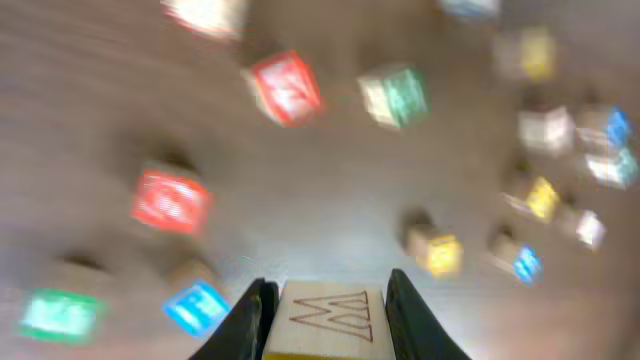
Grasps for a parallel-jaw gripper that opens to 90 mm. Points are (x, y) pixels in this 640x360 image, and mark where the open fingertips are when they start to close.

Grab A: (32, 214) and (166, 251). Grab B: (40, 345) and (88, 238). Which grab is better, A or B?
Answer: B

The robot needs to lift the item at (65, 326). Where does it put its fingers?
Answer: [[19, 285], [119, 299]]

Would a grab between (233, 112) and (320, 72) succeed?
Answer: Yes

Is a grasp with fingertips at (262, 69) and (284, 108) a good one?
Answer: No

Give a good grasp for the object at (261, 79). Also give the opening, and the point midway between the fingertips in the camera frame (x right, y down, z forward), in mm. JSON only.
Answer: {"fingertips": [[241, 107], [309, 69]], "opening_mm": 53, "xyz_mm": [-30, -62, 216]}

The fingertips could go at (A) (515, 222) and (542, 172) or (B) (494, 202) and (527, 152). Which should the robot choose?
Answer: A

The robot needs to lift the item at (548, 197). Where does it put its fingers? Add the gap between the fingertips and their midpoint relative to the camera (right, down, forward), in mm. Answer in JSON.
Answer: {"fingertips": [[514, 216], [536, 166]], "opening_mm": 60, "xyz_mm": [229, 12, 361]}

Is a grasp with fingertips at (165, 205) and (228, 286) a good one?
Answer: No

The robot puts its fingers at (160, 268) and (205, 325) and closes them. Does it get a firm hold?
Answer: Yes

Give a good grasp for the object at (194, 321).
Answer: [[164, 313], [227, 266]]

